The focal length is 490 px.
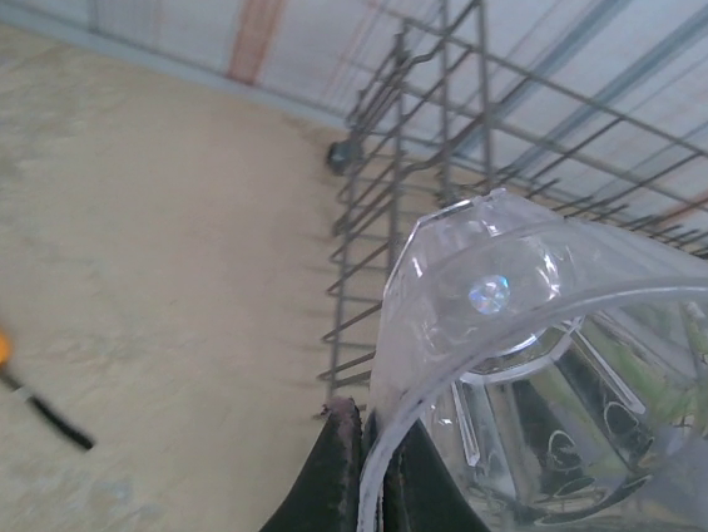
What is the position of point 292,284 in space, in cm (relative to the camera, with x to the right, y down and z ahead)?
(-5.4, 1.6, 43.1)

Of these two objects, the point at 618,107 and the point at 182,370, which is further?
the point at 618,107

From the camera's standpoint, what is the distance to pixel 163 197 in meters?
0.412

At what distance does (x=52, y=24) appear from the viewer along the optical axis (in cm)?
43.2

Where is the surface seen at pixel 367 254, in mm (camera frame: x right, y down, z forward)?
(13, -12, 470)

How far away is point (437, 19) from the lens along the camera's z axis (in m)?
0.426

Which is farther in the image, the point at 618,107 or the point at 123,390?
the point at 618,107

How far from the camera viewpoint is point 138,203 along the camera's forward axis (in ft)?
1.316

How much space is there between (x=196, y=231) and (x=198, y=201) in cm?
2.9

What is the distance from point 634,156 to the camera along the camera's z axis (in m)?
0.576

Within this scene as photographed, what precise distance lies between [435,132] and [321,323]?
26.2cm

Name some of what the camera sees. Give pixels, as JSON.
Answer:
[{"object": "clear cup", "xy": [531, 330]}]

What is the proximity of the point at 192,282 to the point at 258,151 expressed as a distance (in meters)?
0.146

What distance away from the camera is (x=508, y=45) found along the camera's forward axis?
0.447 m

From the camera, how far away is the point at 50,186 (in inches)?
14.89

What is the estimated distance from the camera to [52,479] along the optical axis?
317 millimetres

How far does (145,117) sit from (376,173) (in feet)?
0.734

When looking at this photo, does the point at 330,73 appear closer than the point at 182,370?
No
